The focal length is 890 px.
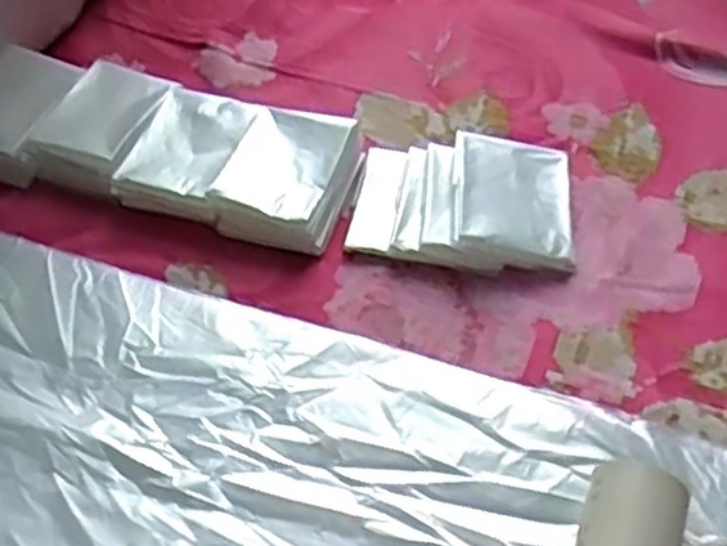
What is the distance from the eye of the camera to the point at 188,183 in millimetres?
515

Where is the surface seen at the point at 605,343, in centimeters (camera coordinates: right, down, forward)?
(12.2, 3.5, 45.6)

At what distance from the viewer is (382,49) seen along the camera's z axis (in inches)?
24.19

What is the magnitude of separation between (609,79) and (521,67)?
56mm

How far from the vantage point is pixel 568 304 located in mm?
473

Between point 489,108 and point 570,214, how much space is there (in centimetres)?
10.5

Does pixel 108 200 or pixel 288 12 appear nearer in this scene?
pixel 108 200

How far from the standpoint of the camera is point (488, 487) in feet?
1.33

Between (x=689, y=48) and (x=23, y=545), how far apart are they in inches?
19.40

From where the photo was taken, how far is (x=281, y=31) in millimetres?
629

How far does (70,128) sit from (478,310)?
0.888 feet

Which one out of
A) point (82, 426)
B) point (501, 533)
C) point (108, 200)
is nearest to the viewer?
point (501, 533)

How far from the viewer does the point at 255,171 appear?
51.1cm

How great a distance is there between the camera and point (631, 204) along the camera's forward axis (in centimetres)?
51.3

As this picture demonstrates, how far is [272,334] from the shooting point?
46.2 cm

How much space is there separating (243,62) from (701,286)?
1.077 feet

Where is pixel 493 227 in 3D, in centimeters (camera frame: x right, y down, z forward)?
(6.9, -2.4, 48.1)

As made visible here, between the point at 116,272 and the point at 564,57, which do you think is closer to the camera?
the point at 116,272

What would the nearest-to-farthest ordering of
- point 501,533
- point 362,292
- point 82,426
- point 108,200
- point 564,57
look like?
point 501,533, point 82,426, point 362,292, point 108,200, point 564,57

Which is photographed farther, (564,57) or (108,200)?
(564,57)

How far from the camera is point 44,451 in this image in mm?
426

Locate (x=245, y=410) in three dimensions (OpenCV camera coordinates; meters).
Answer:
(-0.058, 0.067, 0.436)

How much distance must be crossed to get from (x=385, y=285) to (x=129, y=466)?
166 mm
